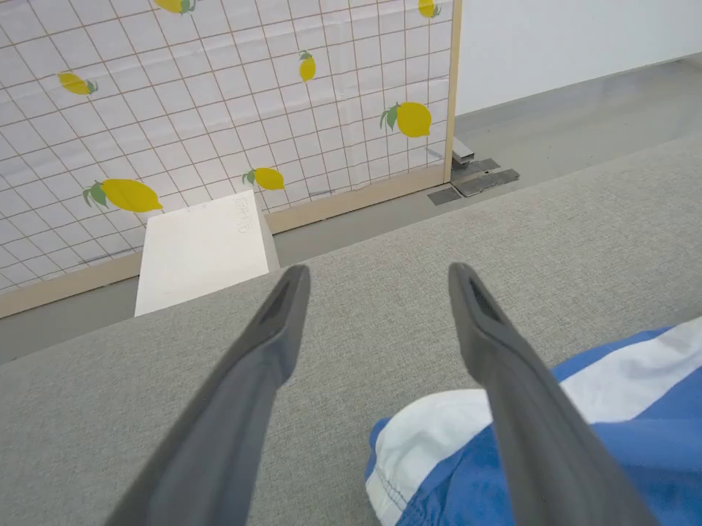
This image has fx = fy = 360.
estimated 3D distance, the lemon-printed grid panel @ column 118, row 109 to the flat white box @ column 205, row 248 (m) ... 0.26
estimated 3D distance, pixel column 14, row 32 to pixel column 131, row 372 (m) ... 0.54
estimated 3D distance, pixel column 387, row 379 to pixel column 371, row 386 (m) ... 0.01
